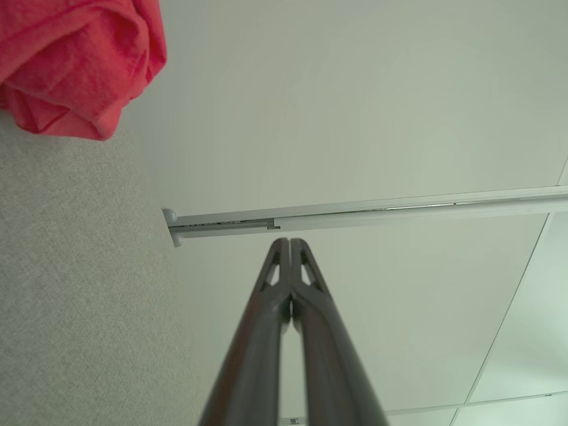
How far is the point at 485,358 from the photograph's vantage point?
3.497 ft

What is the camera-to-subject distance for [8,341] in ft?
0.492

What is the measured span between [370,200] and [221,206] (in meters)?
0.383

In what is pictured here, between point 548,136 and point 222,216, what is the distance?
836mm

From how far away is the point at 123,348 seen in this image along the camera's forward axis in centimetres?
24.8

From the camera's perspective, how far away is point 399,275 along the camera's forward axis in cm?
86.0

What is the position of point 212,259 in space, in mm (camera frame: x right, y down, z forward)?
(-201, 131, 818)

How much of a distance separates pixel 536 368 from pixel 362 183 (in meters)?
1.224

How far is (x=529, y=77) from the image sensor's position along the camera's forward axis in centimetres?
60.9

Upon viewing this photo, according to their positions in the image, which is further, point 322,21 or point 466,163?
point 466,163

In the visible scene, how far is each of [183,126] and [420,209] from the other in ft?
2.038

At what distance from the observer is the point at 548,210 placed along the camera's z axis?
0.743 m

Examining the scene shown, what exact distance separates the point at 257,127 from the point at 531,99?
62.7 cm

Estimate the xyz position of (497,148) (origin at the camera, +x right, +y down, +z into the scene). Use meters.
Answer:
(0.523, -0.158, 0.684)

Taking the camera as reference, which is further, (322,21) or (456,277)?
(456,277)

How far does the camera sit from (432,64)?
0.602 m

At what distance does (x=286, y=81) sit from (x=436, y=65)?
319mm

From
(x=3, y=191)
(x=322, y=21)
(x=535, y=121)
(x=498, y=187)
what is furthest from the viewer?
(x=498, y=187)

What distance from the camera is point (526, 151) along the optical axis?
0.687 meters

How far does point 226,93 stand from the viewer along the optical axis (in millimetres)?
627

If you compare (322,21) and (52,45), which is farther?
(322,21)

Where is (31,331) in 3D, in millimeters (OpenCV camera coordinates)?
(-146, 68, 164)

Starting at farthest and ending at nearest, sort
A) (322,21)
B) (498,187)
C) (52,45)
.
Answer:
(498,187)
(322,21)
(52,45)
